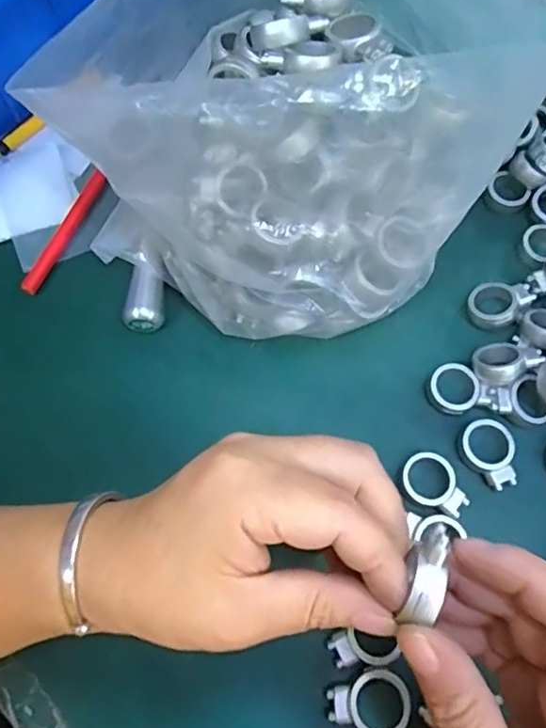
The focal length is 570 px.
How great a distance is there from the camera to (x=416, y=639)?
187mm

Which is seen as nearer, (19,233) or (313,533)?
(313,533)

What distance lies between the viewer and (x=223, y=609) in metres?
0.19

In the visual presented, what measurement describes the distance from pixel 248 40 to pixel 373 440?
20.1 centimetres

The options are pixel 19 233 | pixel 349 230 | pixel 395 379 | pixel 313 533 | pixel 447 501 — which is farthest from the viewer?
pixel 19 233

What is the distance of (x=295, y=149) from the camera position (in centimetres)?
24.0

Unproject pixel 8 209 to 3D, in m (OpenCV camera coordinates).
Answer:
(-0.161, -0.095, 0.344)

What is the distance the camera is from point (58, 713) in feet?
0.85

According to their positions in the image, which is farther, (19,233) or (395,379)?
(19,233)

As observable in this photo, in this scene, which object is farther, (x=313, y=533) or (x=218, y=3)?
(x=218, y=3)

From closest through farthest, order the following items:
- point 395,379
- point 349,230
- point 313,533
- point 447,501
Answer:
point 313,533 → point 349,230 → point 447,501 → point 395,379

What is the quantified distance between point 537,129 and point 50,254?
0.30 metres

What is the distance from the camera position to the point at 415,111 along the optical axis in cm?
25.0

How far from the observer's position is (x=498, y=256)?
33.6 centimetres

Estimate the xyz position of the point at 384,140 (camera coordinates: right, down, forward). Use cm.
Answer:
(5.0, -10.0, 25.0)

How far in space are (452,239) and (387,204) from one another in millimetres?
107

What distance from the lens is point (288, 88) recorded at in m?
0.24

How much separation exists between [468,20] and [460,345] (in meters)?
0.16

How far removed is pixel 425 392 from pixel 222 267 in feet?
0.41

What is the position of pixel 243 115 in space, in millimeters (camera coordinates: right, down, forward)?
(-12, -105, 236)

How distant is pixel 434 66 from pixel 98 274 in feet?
0.67

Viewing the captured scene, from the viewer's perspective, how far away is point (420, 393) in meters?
0.30

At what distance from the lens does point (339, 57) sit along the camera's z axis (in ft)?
0.80
